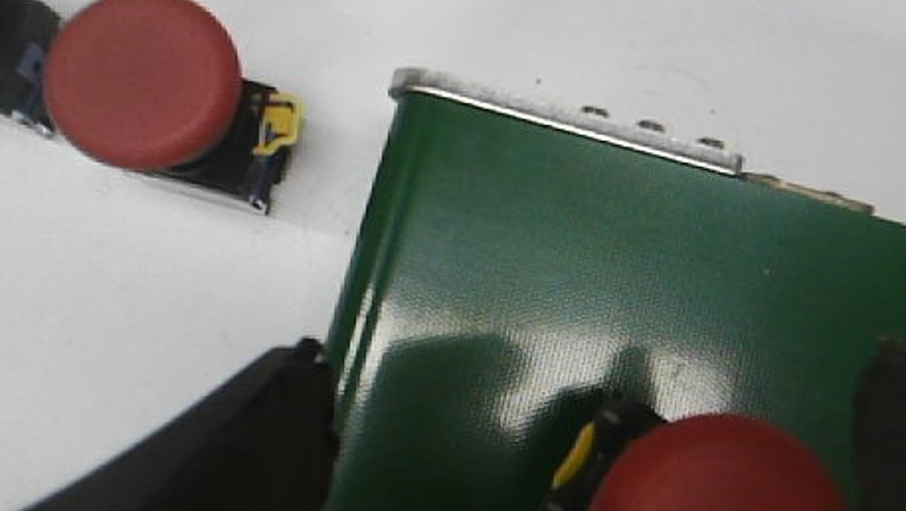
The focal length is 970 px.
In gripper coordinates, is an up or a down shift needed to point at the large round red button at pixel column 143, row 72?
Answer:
Move up.
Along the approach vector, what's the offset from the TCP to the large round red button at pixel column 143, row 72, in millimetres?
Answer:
104 millimetres in the pointing direction.
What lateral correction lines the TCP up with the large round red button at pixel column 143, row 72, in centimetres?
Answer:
9.3 centimetres to the left.
